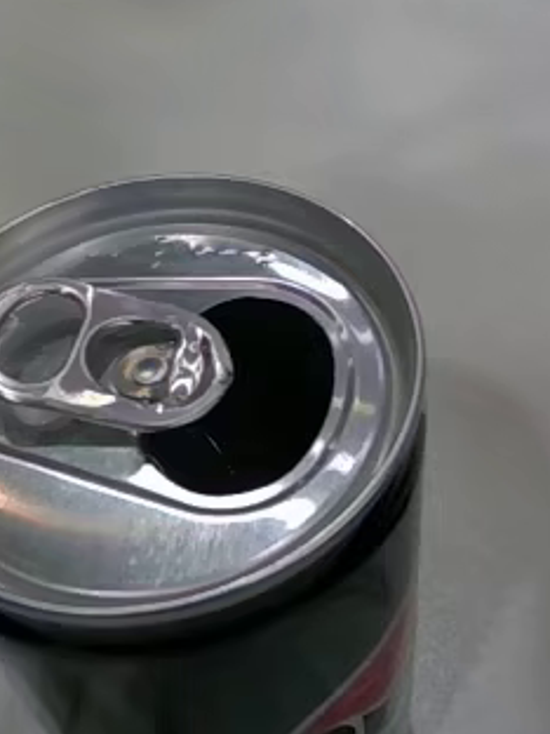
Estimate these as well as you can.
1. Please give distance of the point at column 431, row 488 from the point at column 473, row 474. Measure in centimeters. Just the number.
0.9
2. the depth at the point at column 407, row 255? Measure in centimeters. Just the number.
23.6
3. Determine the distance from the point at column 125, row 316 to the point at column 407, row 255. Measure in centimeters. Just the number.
15.4
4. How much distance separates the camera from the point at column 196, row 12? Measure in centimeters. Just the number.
32.3
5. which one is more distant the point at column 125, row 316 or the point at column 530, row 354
point at column 530, row 354
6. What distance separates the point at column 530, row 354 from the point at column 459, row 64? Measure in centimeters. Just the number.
12.0
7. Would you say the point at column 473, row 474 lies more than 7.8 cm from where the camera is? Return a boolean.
True
